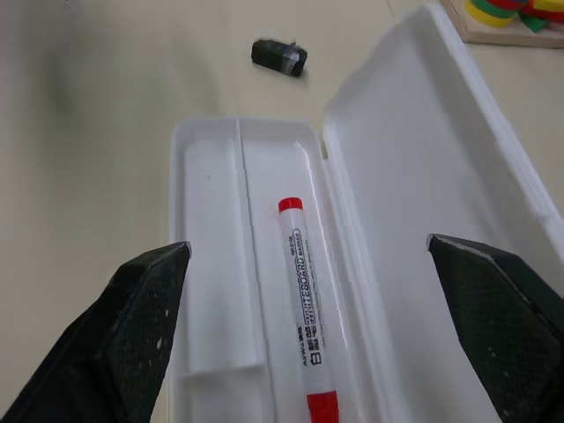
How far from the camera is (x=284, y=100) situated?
25.5 centimetres

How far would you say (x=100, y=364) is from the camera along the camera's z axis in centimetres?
5.5

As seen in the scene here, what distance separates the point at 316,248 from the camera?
20.2 centimetres

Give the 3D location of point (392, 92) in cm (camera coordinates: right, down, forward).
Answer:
(5.6, -5.9, 16.9)

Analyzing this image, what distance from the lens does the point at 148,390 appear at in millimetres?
70

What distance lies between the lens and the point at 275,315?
0.595ft

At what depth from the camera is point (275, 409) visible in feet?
0.53

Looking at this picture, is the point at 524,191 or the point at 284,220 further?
the point at 284,220

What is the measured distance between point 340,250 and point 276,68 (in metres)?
0.15

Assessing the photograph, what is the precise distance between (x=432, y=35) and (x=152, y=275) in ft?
0.47

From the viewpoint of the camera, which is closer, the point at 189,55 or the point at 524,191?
the point at 524,191

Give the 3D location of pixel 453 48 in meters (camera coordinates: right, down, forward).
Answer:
(0.069, -0.064, 0.135)

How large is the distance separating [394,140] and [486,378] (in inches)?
4.71

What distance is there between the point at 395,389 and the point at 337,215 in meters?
0.09

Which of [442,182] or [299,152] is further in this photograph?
[299,152]

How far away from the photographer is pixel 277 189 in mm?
215

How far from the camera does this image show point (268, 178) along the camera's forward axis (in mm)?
218

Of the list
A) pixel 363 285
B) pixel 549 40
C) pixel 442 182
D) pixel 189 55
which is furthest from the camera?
pixel 549 40

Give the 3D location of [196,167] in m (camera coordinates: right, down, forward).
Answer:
(-0.049, -0.027, 0.209)

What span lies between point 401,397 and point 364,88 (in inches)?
6.18

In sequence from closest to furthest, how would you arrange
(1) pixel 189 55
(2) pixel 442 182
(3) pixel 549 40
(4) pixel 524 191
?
(4) pixel 524 191
(2) pixel 442 182
(1) pixel 189 55
(3) pixel 549 40

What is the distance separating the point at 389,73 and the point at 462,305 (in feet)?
0.41

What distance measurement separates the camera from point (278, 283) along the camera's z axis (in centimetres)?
19.0
